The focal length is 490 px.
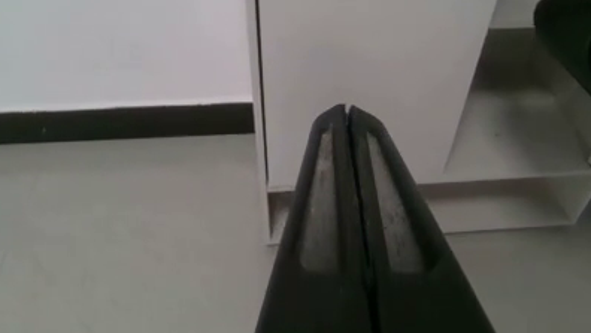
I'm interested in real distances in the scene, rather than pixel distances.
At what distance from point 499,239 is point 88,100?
634mm

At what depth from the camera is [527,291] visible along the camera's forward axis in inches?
25.37

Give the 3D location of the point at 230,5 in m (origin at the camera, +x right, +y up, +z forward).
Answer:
(-0.088, 0.215, 0.633)

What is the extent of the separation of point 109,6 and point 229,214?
1.051 ft

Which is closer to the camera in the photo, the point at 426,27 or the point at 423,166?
the point at 426,27

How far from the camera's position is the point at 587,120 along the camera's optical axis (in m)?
0.62

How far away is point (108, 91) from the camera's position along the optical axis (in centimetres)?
70.7

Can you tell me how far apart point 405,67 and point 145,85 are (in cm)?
40.7

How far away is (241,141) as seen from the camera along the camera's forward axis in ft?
2.47

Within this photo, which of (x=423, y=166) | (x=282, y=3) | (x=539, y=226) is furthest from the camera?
(x=539, y=226)

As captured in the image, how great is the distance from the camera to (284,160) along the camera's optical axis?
21.23 inches

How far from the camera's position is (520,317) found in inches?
24.46

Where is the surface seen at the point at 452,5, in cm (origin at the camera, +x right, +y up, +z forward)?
(14.1, 14.5, 42.3)

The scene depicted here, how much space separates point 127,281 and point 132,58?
0.30 meters

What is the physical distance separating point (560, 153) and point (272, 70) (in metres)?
0.42

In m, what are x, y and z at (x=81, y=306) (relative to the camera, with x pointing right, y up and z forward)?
(-0.265, -0.173, 0.603)

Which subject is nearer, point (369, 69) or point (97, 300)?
point (369, 69)

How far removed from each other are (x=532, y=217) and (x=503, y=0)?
341mm

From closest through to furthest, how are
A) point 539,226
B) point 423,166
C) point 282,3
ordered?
point 282,3
point 423,166
point 539,226

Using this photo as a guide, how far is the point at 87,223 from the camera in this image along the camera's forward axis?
0.67 m

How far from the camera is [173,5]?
2.059 feet

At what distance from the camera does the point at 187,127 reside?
75.2cm
